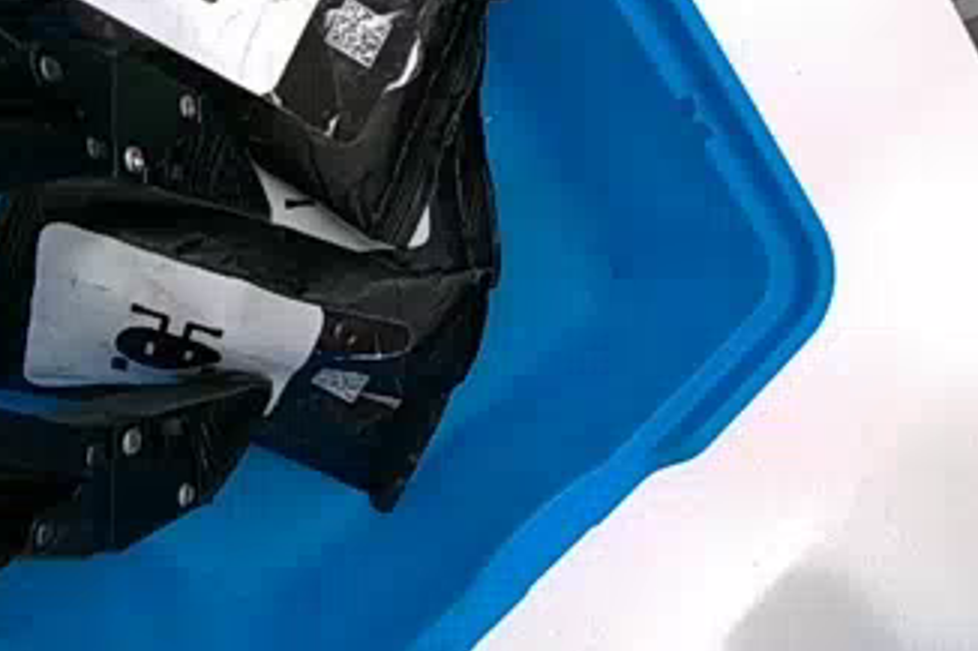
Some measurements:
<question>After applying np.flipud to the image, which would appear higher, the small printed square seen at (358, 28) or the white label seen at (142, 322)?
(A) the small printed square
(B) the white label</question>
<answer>(B) the white label</answer>
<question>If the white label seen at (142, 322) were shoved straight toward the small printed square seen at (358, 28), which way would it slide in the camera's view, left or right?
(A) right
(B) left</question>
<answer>(A) right</answer>
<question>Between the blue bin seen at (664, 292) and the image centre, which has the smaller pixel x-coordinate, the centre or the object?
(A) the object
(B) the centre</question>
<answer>(B) the centre</answer>
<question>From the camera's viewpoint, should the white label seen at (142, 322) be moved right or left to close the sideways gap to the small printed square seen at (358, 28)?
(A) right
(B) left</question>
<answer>(A) right</answer>
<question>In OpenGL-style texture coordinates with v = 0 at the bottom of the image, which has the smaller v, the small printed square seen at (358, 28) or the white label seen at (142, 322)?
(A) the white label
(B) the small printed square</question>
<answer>(A) the white label</answer>
